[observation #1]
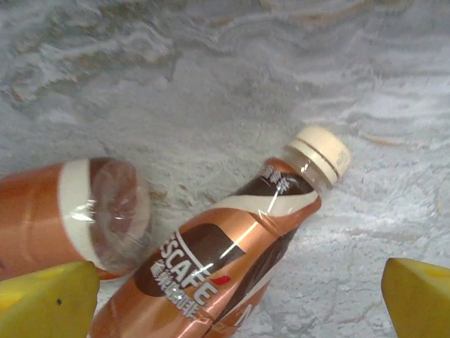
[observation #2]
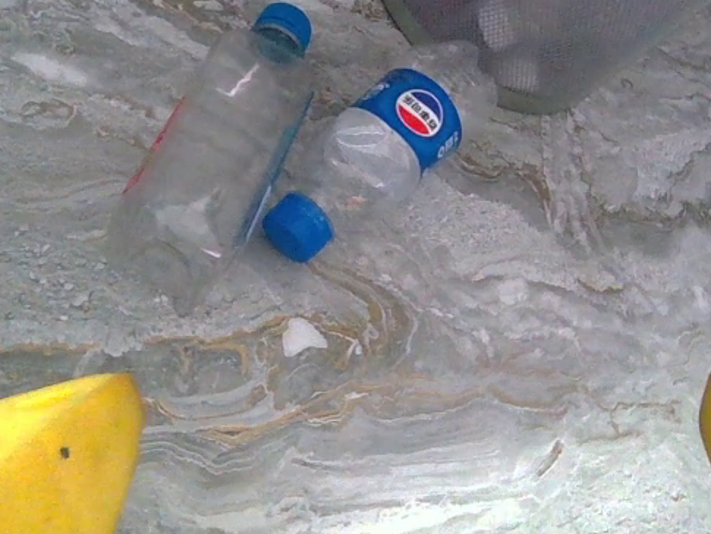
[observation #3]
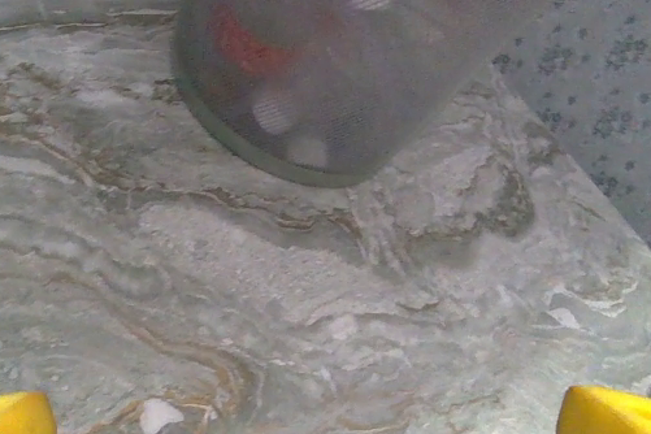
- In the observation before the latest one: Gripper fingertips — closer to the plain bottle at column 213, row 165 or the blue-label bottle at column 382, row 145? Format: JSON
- {"estimate": "plain bottle"}
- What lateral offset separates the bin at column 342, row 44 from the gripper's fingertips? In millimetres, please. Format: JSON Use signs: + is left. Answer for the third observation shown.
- {"left_mm": -25}
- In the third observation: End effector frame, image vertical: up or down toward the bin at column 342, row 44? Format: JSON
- {"estimate": "up"}
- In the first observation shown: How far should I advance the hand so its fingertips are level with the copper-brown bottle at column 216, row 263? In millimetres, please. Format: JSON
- {"estimate_mm": 31}
